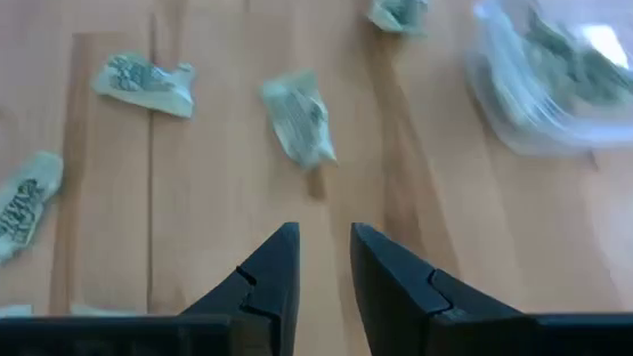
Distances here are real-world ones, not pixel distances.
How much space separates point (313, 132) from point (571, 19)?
17.8 centimetres

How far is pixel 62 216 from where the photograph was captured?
0.171 meters

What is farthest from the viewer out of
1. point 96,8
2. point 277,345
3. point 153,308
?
point 96,8

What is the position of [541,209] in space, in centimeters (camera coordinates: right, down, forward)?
(11.3, 1.6, 19.1)

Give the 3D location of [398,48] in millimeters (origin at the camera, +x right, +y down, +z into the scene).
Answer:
(47, -74, 215)

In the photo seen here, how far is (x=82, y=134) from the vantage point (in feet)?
0.605

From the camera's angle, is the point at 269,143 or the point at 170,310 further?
the point at 269,143

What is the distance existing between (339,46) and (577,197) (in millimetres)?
149

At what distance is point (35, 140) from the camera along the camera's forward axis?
181mm

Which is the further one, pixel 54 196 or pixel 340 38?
pixel 340 38

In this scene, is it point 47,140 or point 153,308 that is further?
point 47,140

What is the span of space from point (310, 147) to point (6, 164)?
15.2cm

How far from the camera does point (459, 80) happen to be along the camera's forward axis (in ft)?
0.692

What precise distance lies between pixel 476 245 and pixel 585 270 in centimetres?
5.3

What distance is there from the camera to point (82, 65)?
19.7 centimetres

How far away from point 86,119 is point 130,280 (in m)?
0.088

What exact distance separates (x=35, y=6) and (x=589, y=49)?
30.8cm

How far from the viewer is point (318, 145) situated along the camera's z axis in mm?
179

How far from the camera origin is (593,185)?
19.8cm

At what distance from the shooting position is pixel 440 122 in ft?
0.663

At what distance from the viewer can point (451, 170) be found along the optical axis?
0.637 ft

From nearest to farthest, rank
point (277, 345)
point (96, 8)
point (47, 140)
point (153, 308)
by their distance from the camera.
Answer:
point (277, 345), point (153, 308), point (47, 140), point (96, 8)

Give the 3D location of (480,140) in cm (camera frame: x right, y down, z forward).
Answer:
(8.7, -2.0, 20.1)
